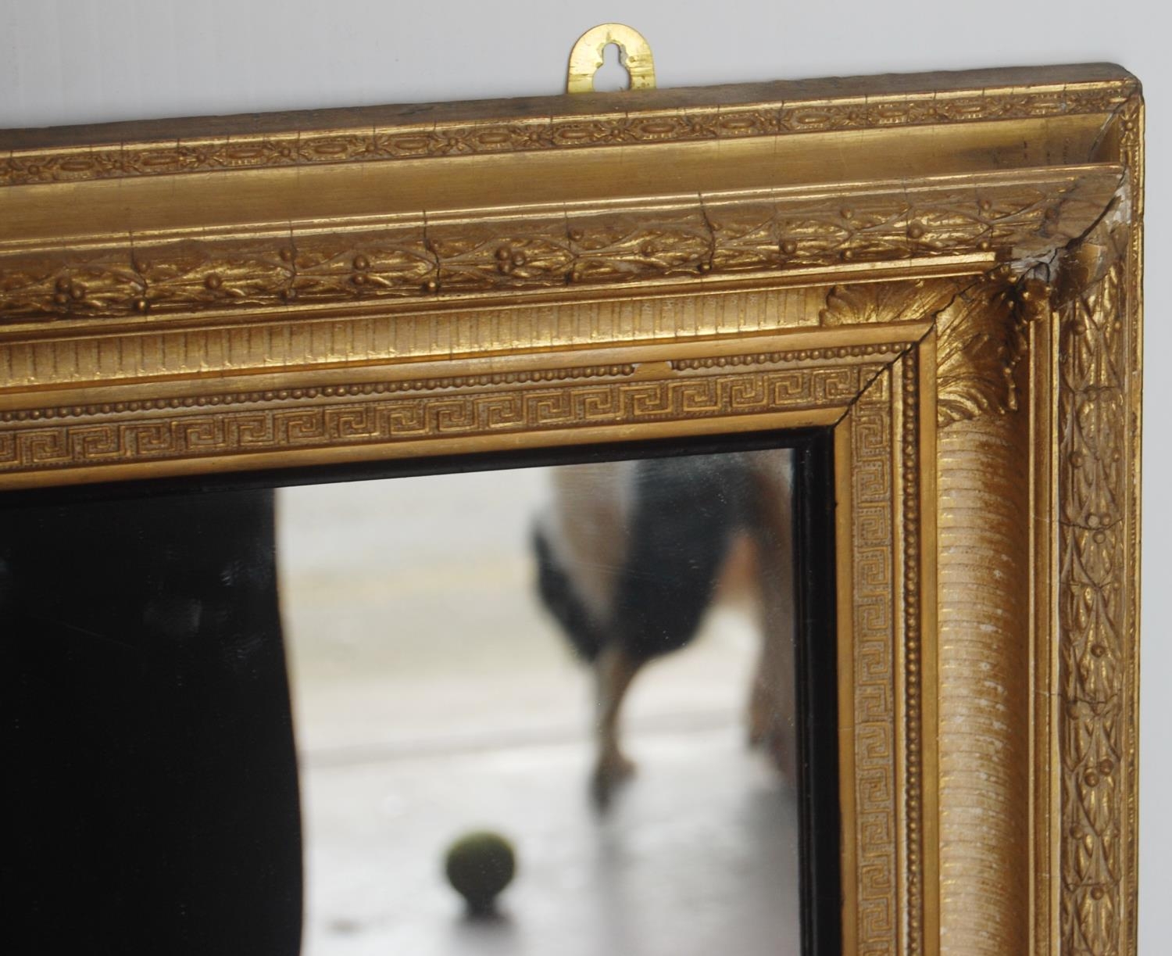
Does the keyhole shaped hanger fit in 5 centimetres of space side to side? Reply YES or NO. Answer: YES.
